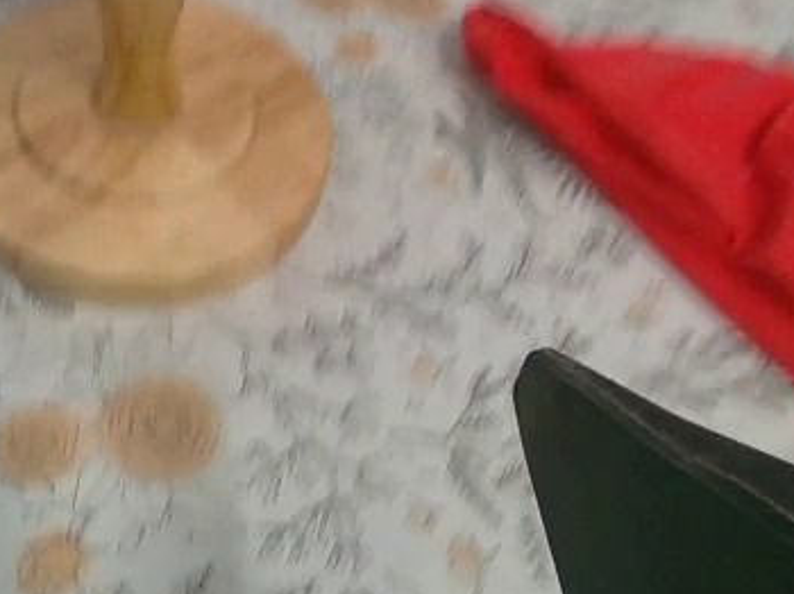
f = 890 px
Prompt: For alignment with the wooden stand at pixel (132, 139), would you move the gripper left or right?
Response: left

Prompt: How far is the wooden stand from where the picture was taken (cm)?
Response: 32.4 centimeters

